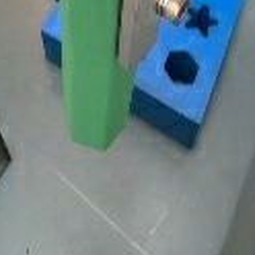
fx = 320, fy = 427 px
Q1. Estimate the distance between the camera and the board @ (204, 44).
1: 42.8cm 2: 10.1cm 3: 20.8cm
A1. 1

Q2. Depth ordering question: point (29, 21) in front of the bright green peg @ (95, 29) relative to the camera?
1: No 2: Yes
A2. 1

Q3. How far apart, point to point, are the bright green peg @ (95, 29) and the board @ (204, 44)?
1: 47.6cm 2: 32.7cm
A3. 2

